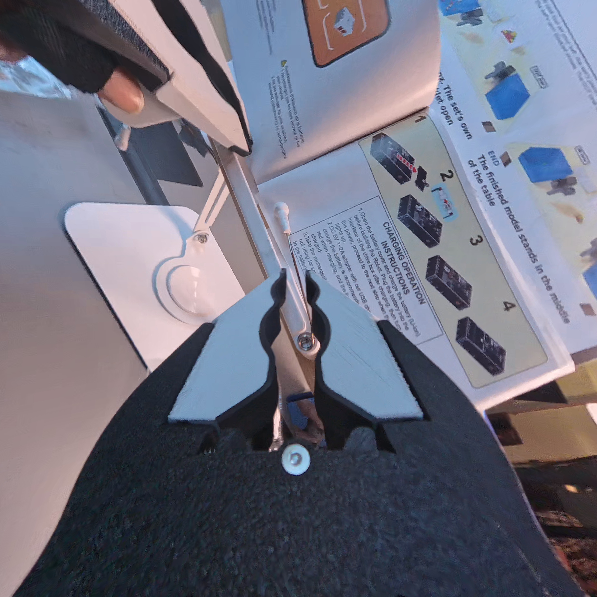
As far as I can tell, the surface at 20,159 is 0.215 meters from the camera.
The depth of the surface at 488,250 is 0.170 meters.
The camera sees the surface at 357,202 at a depth of 0.171 meters.
When the surface at 552,407 and the surface at 356,10 are compared by camera distance, the farther is the surface at 552,407.
In camera coordinates, the surface at 463,589 has a depth of 0.037 meters.
In this image, the depth of the surface at 62,15 is roughly 0.085 meters.
